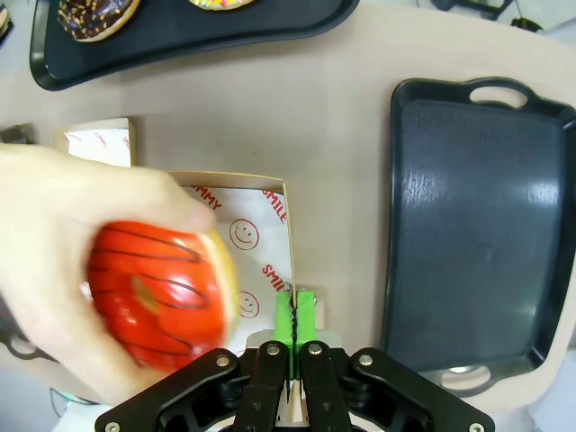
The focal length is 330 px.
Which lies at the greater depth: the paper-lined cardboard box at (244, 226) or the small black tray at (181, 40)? The small black tray is the more distant one.
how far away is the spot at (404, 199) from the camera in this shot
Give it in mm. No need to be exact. Somewhere near 351 mm.
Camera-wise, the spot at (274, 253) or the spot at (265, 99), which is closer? The spot at (274, 253), by the look of it.
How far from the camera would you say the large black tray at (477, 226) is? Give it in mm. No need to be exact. Roughly 351 mm.
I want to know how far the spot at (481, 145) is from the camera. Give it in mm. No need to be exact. Approximately 332 mm.
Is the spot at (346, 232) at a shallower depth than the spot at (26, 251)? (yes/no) No.
